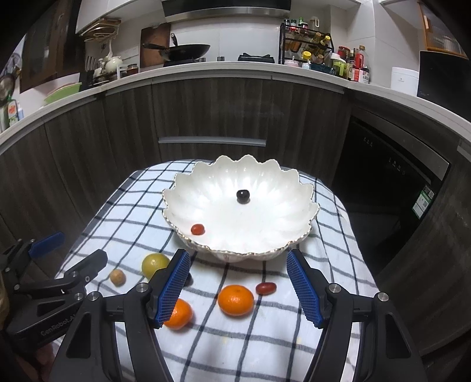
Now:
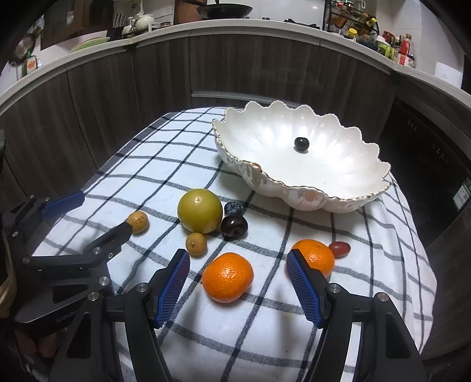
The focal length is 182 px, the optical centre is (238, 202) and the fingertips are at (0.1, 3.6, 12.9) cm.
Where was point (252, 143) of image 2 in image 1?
[200, 201]
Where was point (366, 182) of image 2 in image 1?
[298, 225]
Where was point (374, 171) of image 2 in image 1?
[305, 213]
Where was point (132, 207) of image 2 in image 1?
[112, 264]
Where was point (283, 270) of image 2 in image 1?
[219, 306]
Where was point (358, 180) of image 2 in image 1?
[292, 223]
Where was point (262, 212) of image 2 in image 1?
[205, 263]
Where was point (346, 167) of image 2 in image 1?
[283, 211]
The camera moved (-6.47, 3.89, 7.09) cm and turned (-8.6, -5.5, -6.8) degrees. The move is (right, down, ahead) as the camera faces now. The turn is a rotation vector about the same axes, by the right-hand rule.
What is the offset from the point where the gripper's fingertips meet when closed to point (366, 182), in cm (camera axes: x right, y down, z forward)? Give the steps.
In image 1: (298, 225)
Lens distortion: too large to triangulate
Depth ≈ 22.5 cm
Right of the camera ≈ 19.4 cm
Down from the camera ≈ -2.9 cm
From the fingertips = (right, down, depth) - fingertips = (19.4, -2.9, 22.5) - (0.1, 3.6, 12.9) = (19.3, -6.5, 9.6) cm
Would closing now pinch that exact spot? no
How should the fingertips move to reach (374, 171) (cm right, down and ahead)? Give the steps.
In image 1: (305, 213)
Lens distortion: too large to triangulate
Depth ≈ 22.6 cm
Right of the camera ≈ 21.4 cm
Down from the camera ≈ -4.9 cm
From the fingertips = (right, down, depth) - fingertips = (21.4, -4.9, 22.6) - (0.1, 3.6, 12.9) = (21.3, -8.5, 9.7) cm
Would closing now pinch that exact spot? no
